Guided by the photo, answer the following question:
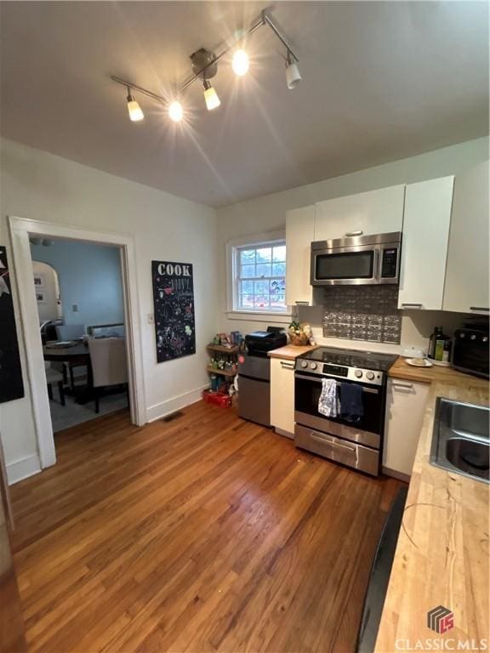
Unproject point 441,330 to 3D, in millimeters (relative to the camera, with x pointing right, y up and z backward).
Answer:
(1671, -32, -2281)

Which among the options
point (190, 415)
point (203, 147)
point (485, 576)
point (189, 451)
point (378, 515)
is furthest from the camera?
point (190, 415)

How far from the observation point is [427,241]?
2.03 meters

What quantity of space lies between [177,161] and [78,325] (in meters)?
4.03

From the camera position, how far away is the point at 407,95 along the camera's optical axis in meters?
1.62

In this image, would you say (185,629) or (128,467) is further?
(128,467)

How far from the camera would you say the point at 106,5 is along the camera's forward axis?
1077 millimetres

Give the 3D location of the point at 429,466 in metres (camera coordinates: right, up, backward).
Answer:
(0.69, -0.52, -1.01)

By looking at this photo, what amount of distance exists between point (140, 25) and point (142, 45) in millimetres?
110

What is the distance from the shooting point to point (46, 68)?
1.37 m

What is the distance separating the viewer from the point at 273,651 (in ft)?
3.80

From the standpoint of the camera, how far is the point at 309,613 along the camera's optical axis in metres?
1.30

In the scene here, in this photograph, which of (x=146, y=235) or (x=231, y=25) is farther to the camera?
(x=146, y=235)

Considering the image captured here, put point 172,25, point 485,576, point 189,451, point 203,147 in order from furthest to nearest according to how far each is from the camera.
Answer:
point 189,451, point 203,147, point 172,25, point 485,576

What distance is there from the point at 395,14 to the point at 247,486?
2818 millimetres

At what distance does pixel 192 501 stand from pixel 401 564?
1.66 metres

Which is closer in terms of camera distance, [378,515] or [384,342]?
[378,515]

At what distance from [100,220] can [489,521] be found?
10.5ft

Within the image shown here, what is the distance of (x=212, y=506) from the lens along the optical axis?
75.7 inches

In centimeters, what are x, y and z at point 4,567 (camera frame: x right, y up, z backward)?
(-65, -65, -73)

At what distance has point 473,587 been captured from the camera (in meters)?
0.62

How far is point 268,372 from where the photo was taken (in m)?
2.86

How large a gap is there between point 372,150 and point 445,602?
2.74m
